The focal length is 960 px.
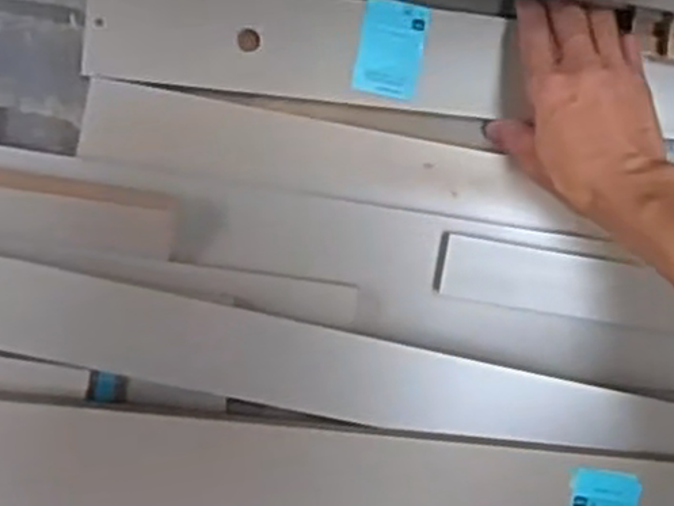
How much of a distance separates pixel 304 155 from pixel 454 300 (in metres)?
0.13

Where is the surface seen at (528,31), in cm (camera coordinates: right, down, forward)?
(11.7, -13.6, 57.0)

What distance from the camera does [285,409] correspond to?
0.58 meters

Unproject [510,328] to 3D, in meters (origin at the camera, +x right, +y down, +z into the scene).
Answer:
(0.108, 0.047, 0.589)

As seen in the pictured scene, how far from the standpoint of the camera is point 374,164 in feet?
2.02

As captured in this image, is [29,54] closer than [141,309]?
No

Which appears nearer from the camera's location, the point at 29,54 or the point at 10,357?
the point at 10,357

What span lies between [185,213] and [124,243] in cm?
3.8

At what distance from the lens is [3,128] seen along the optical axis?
0.64 m

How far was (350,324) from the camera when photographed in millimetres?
596

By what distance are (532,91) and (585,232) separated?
97mm

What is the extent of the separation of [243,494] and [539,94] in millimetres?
295

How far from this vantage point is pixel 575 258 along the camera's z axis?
584mm

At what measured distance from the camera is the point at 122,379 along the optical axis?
1.895 ft

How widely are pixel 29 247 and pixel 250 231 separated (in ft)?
0.40

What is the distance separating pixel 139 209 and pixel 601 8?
299 mm

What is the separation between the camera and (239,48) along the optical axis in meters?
0.62

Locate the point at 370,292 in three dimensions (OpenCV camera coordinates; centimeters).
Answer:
(2.3, 2.4, 60.5)

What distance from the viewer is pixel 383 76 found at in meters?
0.61

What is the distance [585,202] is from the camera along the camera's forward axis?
53.3 centimetres
